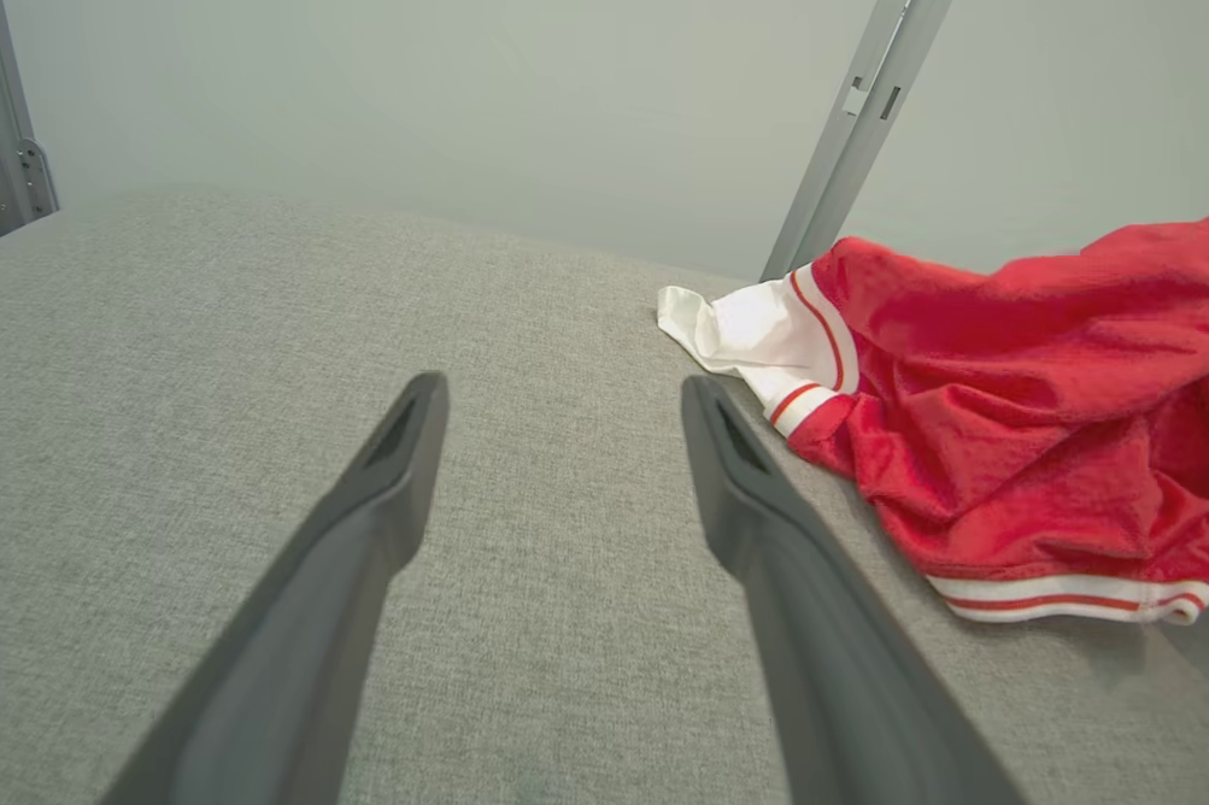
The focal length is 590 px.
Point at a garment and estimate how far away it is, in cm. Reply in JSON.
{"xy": [1056, 403], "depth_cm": 20.8}
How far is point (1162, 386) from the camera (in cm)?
19.8
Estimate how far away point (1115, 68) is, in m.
0.600
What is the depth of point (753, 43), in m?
0.618
